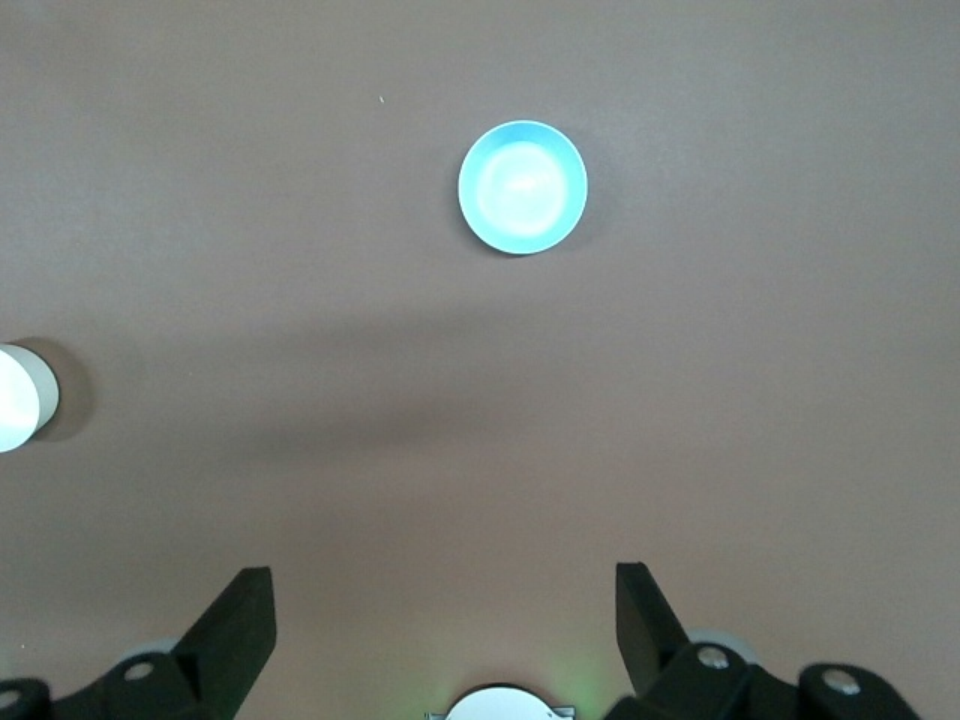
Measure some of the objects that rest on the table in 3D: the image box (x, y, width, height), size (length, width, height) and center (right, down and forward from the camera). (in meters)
1. light blue bowl: [459, 120, 129, 135], [0.122, 0.121, 0.016], [0.042, -0.168, 0.571] m

